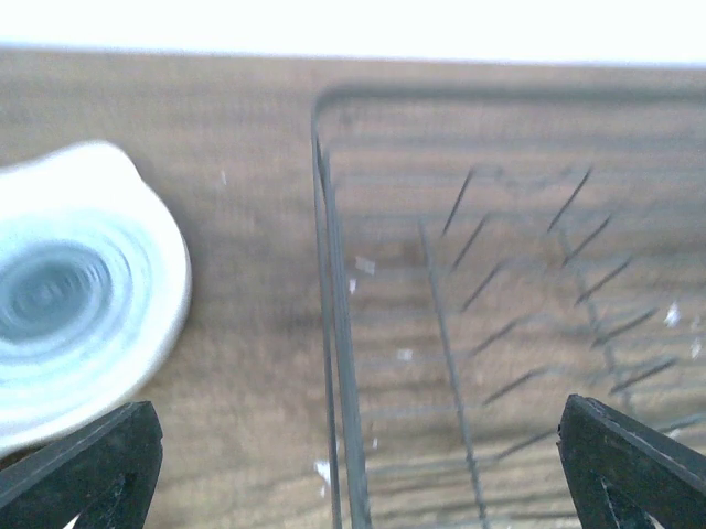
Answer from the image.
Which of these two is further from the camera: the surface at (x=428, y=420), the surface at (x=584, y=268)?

The surface at (x=584, y=268).

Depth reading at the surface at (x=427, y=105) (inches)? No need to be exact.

16 inches.

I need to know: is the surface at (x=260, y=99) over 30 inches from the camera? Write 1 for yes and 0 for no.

0

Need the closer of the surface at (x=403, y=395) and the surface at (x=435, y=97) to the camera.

The surface at (x=403, y=395).

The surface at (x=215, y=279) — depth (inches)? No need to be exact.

12 inches.

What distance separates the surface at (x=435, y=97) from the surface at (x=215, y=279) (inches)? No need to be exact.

10 inches.

